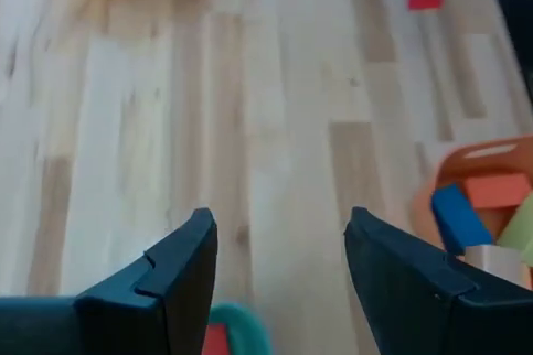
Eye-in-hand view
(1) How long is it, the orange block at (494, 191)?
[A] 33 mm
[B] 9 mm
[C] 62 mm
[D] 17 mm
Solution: C
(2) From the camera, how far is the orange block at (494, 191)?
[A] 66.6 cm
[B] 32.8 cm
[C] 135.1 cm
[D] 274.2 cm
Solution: B
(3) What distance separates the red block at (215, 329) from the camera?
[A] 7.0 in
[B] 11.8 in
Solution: B
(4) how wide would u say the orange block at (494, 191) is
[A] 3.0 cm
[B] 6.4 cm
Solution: A
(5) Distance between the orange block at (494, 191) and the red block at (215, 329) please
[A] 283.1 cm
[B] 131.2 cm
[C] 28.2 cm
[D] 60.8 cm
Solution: C
